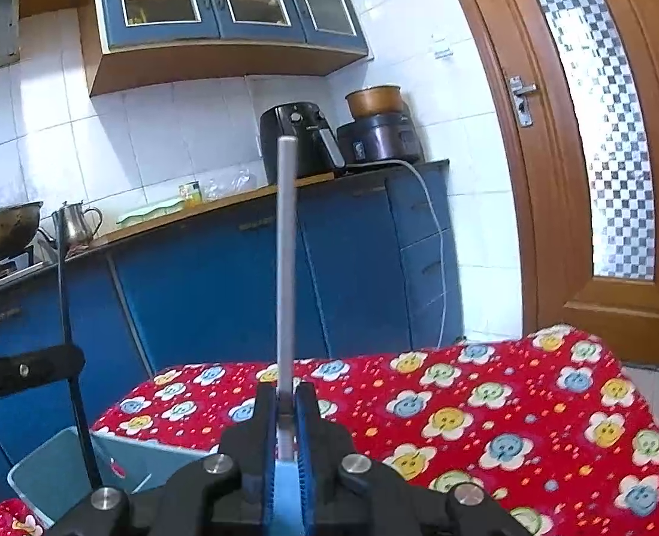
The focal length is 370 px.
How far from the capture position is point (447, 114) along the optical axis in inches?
51.75

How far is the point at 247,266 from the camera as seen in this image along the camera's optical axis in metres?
0.83

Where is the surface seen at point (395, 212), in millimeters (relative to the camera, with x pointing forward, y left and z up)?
(1192, -218, 183)

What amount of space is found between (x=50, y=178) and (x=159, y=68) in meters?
0.50

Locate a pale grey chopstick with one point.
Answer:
[286,254]

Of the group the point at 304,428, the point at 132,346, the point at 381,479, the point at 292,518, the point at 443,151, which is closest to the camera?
the point at 381,479

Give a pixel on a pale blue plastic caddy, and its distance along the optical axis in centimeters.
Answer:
[64,471], 14.7 centimeters

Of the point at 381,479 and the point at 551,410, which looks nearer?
the point at 381,479

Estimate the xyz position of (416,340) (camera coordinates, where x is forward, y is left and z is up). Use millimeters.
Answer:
(1312, -322, -260)

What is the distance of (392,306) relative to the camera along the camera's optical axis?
3.948ft

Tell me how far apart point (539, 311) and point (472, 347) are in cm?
113.2

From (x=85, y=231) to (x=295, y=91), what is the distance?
1.09 meters

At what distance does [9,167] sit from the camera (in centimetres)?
79.0

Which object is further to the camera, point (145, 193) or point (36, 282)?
point (145, 193)

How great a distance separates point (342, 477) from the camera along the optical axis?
0.239 feet

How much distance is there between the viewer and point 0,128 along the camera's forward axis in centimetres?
75.2

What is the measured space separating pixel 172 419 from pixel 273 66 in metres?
1.40

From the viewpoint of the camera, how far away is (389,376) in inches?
14.08

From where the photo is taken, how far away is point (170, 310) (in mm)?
702
